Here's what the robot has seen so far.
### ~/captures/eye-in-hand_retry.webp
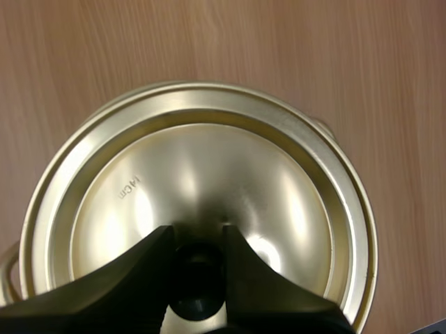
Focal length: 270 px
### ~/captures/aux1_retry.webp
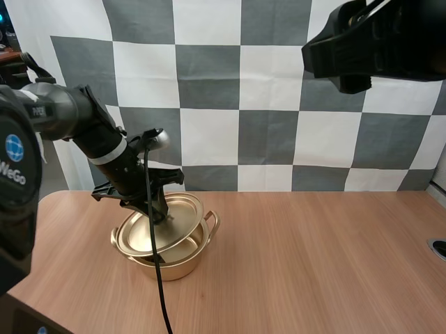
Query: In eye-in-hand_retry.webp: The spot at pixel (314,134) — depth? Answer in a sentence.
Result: It's about 141 millimeters away.
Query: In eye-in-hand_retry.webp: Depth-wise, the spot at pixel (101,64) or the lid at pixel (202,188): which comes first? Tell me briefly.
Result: The lid at pixel (202,188).
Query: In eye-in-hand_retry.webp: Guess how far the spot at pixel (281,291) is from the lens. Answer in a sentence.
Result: It's 64 millimeters away.
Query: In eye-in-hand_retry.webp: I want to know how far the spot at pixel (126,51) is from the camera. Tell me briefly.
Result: Depth: 231 millimeters.
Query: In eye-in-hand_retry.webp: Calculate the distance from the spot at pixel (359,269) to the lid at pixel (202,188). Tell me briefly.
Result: Approximately 92 millimeters.
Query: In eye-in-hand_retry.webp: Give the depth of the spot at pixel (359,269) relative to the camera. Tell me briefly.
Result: Estimated at 141 millimeters.
